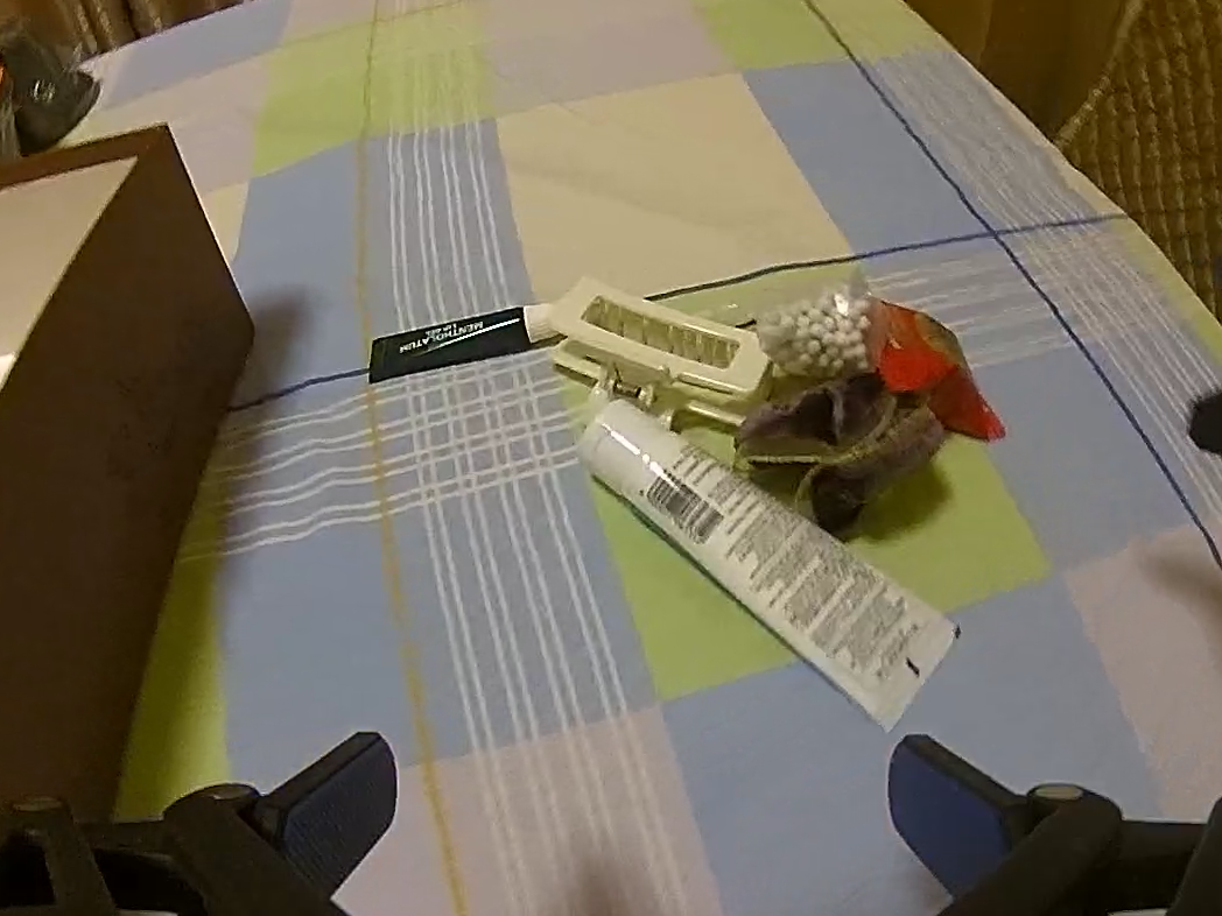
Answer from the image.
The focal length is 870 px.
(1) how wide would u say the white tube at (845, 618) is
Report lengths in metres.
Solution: ~0.03 metres
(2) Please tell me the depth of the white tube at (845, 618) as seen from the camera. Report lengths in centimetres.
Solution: ~27 centimetres
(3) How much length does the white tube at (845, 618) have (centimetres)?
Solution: ~14 centimetres
